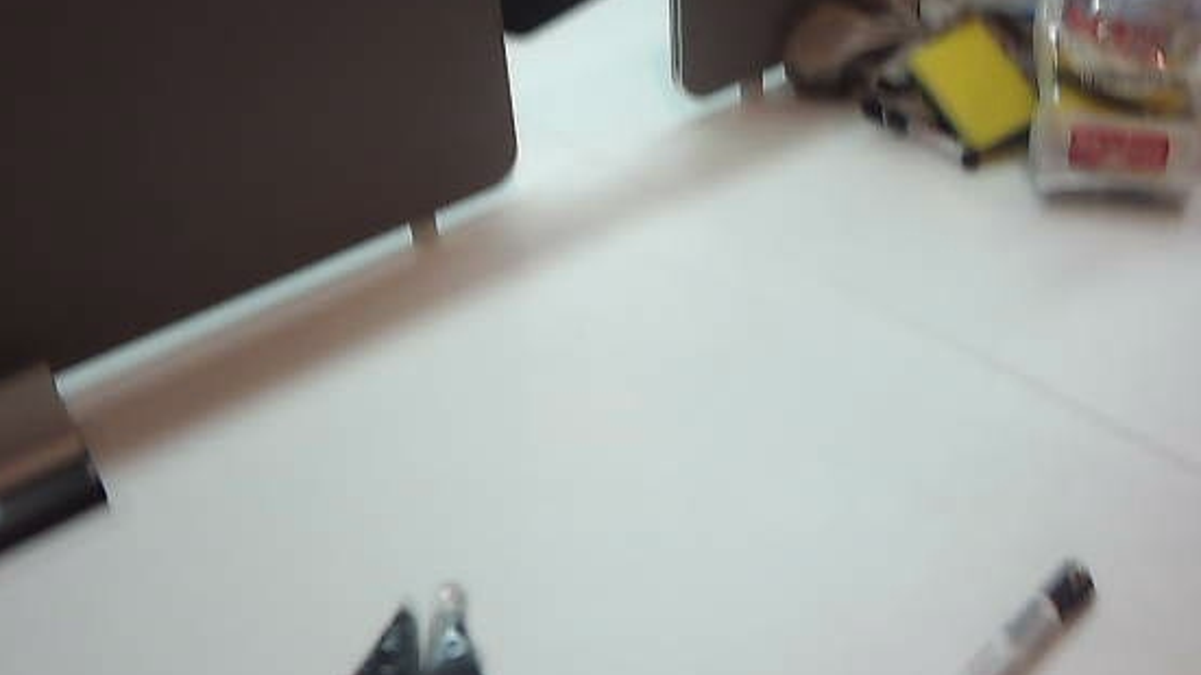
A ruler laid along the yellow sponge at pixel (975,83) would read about 10.9 centimetres.
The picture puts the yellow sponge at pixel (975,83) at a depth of 88.7 centimetres.
